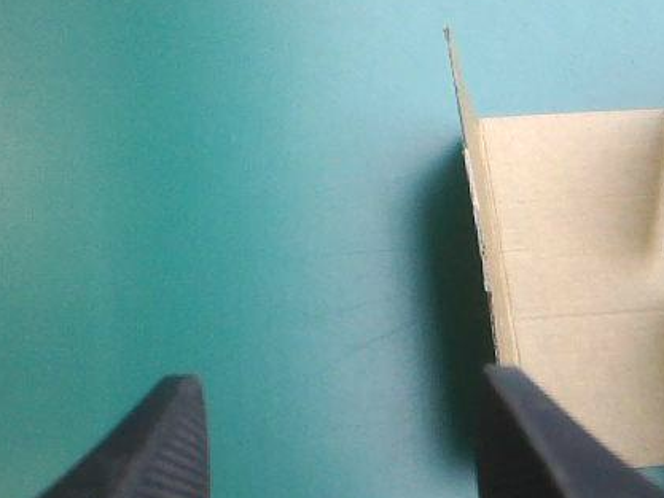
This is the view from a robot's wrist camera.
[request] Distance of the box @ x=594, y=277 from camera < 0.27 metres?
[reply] No.
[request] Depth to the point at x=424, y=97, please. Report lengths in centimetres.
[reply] 42
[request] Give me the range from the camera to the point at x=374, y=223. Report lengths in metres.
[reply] 0.40
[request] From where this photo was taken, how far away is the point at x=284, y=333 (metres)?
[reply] 0.38
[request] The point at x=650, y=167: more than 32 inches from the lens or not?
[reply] No.
